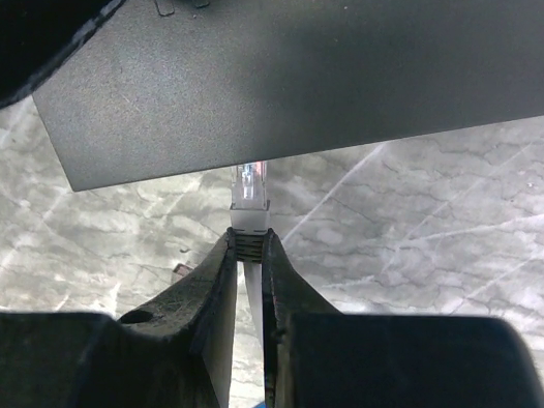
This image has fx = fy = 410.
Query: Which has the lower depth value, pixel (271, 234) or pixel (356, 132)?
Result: Of pixel (271, 234) and pixel (356, 132), the one in front from the camera's view is pixel (356, 132).
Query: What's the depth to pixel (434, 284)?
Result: Measured from the camera, pixel (434, 284) is 16.7 cm away.
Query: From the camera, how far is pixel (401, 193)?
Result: Pixel (401, 193) lies at roughly 15.0 cm from the camera.
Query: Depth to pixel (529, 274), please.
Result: The scene depth at pixel (529, 274) is 16.2 cm.
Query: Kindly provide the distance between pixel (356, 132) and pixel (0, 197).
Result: Pixel (356, 132) and pixel (0, 197) sit about 14.3 cm from each other.
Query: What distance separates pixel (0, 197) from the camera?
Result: The depth of pixel (0, 197) is 16.2 cm.
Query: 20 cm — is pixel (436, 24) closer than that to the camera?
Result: Yes.
